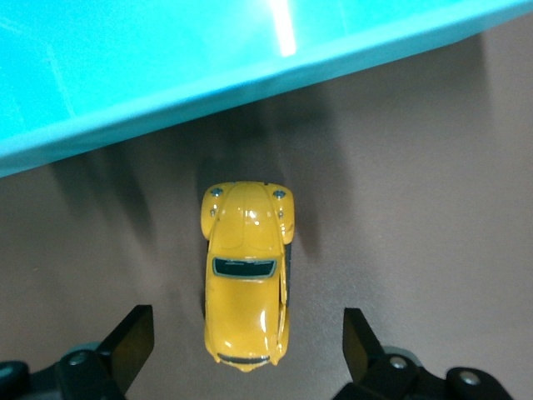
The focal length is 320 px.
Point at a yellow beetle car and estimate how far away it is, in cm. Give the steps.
Location: (246, 216)
Edges: (247, 182), (247, 371)
Size in the image = 371 - 182 = 189 px
True size ~ 10.0 cm
Distance = focal length * true size / size in the image = 320 * 10.0 / 189 = 16.9 cm
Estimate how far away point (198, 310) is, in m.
0.192
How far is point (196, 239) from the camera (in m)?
0.184
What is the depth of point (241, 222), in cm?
15.7
